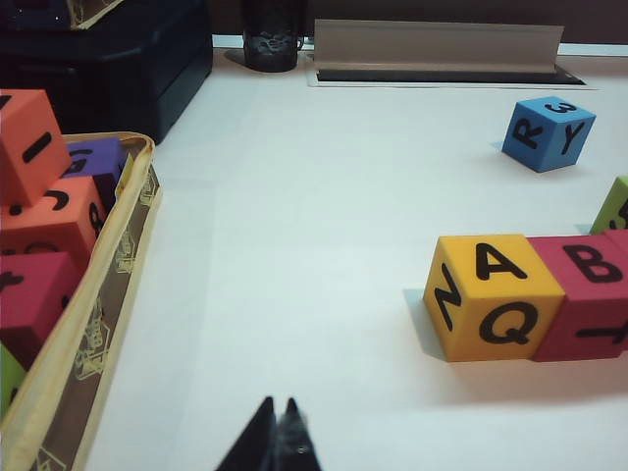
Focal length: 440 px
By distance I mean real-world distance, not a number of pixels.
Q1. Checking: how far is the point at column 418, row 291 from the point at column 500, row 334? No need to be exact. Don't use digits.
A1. Six centimetres.

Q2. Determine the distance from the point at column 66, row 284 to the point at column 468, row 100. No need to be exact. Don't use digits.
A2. Fifty centimetres.

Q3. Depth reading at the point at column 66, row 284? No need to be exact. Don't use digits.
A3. Twenty-two centimetres.

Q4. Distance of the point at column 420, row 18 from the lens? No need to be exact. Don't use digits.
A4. Sixty-six centimetres.

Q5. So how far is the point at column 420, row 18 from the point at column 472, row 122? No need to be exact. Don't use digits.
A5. Twenty-five centimetres.

